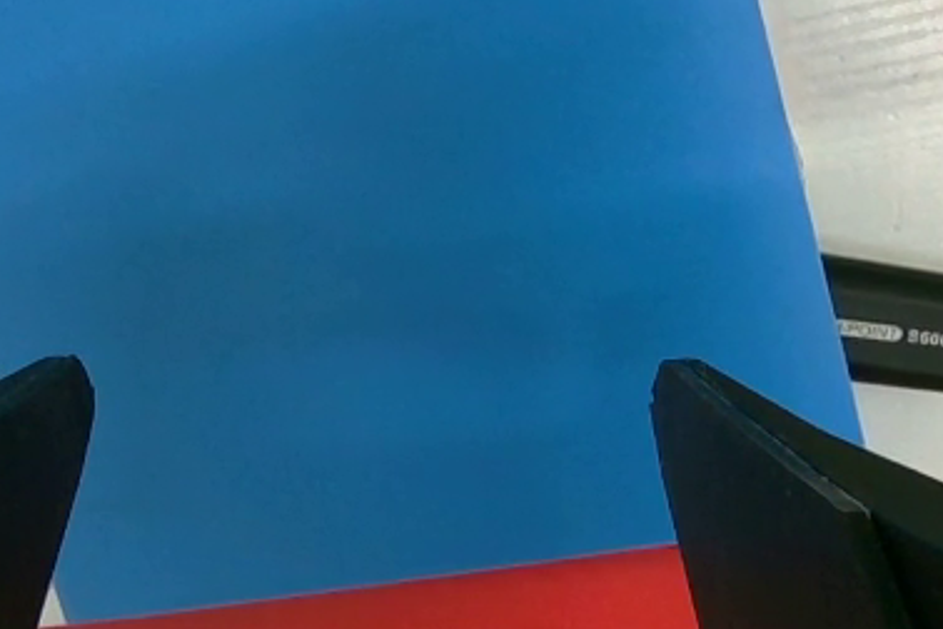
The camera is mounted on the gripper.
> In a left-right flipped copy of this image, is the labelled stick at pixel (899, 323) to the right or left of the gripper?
left
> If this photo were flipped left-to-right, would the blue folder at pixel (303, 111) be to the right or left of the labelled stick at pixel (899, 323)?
right
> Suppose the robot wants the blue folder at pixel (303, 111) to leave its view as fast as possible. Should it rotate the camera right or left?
right
